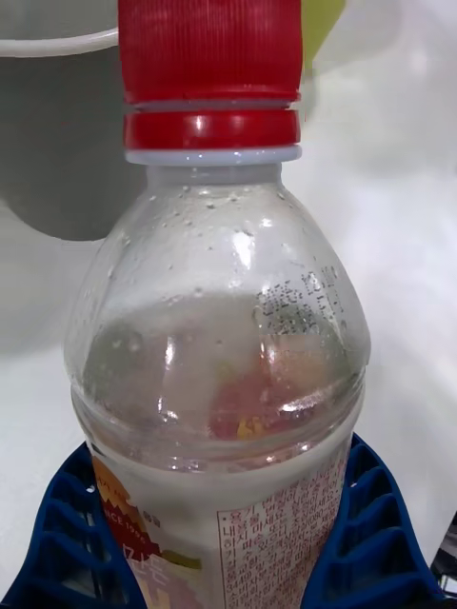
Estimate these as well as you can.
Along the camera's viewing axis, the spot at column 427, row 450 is 37.7 cm out.
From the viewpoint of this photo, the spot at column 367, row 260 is 42.0 cm away.
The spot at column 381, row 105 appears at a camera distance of 48.7 cm.
